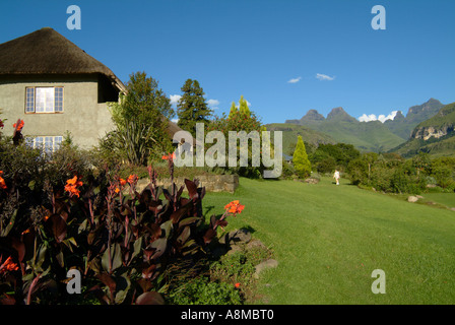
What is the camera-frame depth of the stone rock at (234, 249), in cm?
506.6
